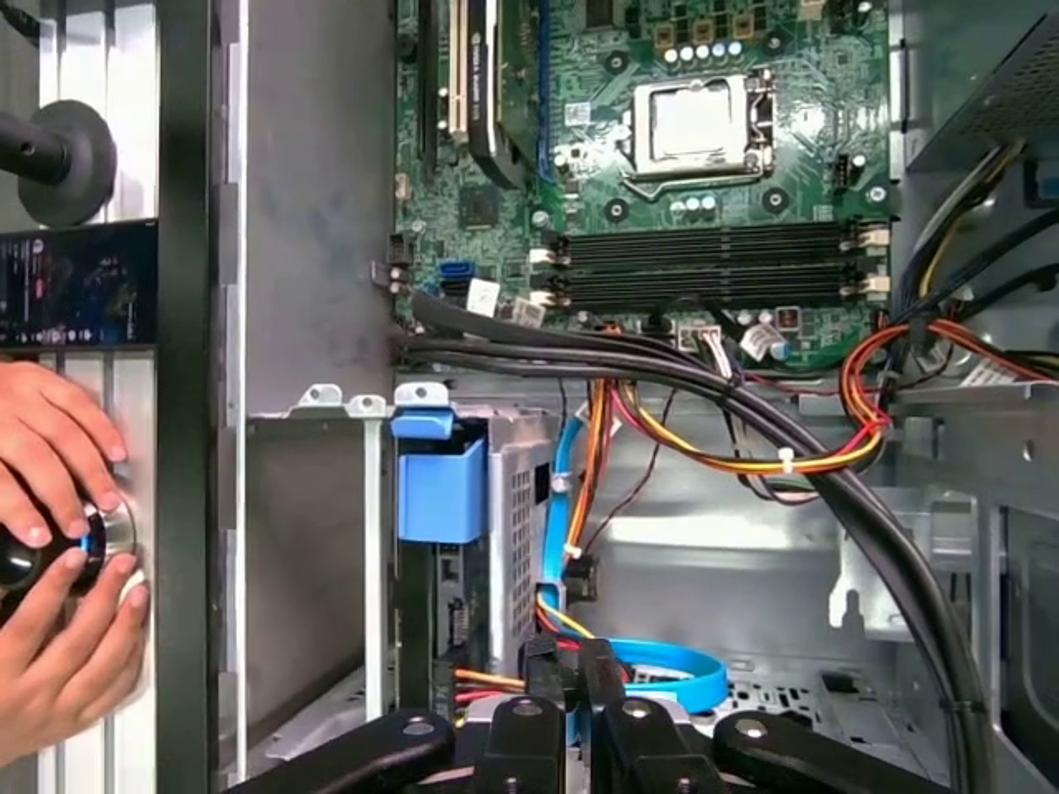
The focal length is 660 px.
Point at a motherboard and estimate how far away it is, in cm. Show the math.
Pixel: (664, 169)
Opposite edges: (396, 185), (892, 185)
Size in the image = 892 - 396 = 496 px
Physical size ≈ 24.4 cm
Depth = focal length * physical size / size in the image = 660 * 24.4 / 496 = 32.5 cm
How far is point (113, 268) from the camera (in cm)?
40.8
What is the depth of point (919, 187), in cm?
30.3
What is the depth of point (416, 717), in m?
0.106
